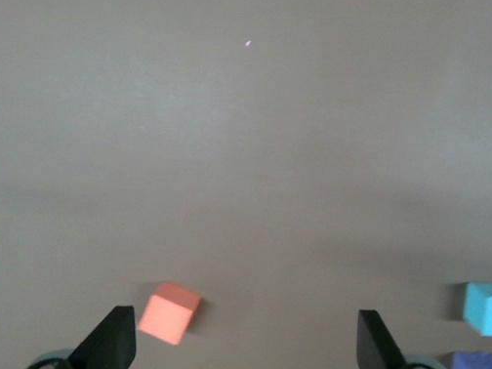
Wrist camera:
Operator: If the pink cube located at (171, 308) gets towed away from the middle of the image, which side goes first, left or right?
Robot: left
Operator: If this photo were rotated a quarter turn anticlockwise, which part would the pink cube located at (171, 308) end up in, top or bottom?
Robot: bottom
